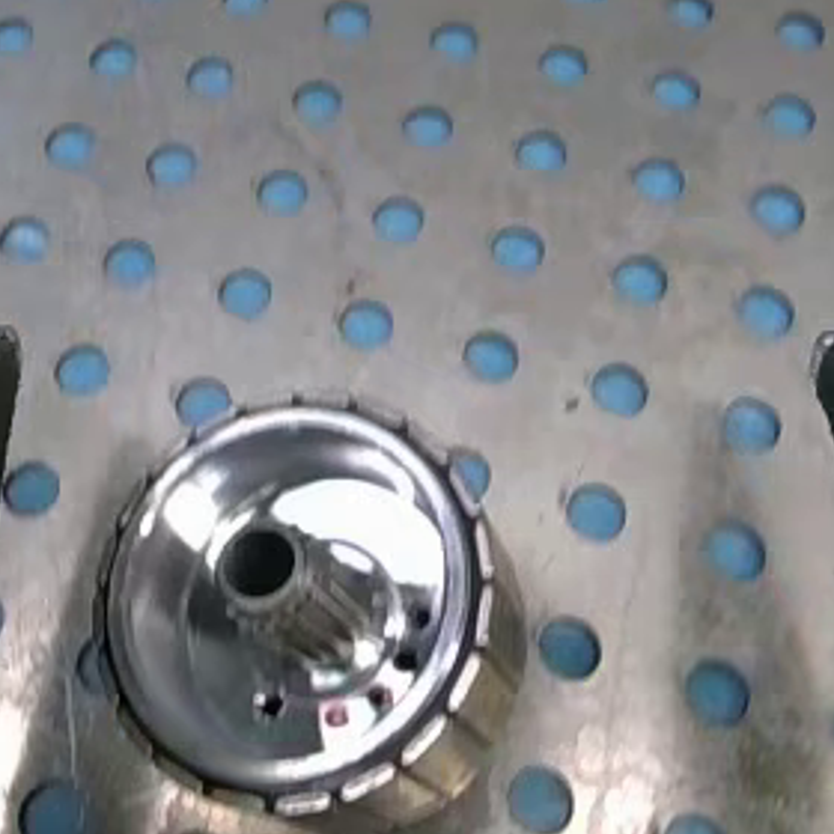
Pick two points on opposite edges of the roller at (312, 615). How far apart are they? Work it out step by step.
Real span ≈ 3.5 cm
Opposite edges: (266, 810), (361, 413)
Span in pixels = √((361 - 266)² + (810 - 413)²) = 408 px
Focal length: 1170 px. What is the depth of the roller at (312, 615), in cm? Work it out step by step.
Depth = focal length · real span / span in pixels = 1170 · 3.5 / 408 = 10.0 cm
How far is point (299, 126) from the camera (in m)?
0.159
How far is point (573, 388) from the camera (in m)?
0.139
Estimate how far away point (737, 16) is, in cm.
16.6
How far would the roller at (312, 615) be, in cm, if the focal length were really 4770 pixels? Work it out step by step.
Depth = focal length · real span / span in pixels = 4770 · 3.5 / 408 = 40.9 cm
